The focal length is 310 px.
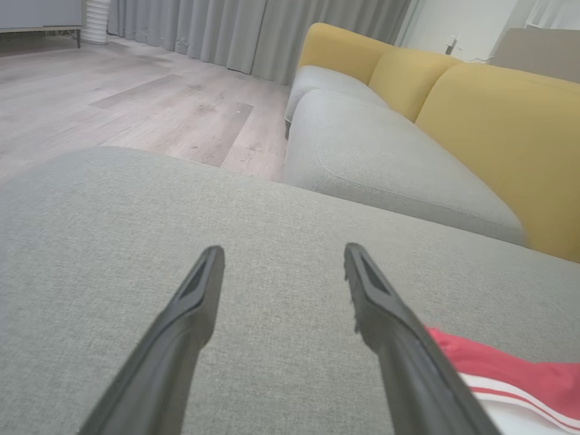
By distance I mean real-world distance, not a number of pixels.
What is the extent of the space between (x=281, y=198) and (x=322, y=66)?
2656mm

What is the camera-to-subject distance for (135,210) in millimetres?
311

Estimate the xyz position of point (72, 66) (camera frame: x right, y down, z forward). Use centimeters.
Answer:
(-141.7, -98.9, 196.1)

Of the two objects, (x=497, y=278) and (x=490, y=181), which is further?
(x=490, y=181)

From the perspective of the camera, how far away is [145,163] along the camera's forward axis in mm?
416

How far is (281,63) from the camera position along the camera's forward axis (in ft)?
11.615

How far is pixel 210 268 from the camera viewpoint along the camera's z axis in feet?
0.288

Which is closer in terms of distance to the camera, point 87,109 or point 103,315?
point 103,315

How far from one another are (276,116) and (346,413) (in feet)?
7.490

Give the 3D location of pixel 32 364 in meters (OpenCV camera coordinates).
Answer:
(-0.151, 0.087, 0.170)

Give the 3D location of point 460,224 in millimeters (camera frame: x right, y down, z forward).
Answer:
(384, 15, 704)

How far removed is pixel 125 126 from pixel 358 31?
2944 millimetres

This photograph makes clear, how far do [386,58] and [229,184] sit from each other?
247.7 cm

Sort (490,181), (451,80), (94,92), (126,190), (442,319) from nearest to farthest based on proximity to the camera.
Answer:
(442,319) → (126,190) → (490,181) → (451,80) → (94,92)

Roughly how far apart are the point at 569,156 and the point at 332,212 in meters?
0.708

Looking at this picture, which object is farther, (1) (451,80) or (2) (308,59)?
(2) (308,59)

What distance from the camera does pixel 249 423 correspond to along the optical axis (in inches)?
6.93

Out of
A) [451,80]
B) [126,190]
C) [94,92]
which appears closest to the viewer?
[126,190]

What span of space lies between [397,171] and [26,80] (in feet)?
6.318

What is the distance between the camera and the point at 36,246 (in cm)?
24.2

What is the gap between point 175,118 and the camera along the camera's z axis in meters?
1.672

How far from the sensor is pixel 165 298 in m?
0.230

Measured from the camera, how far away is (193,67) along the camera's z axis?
2990mm
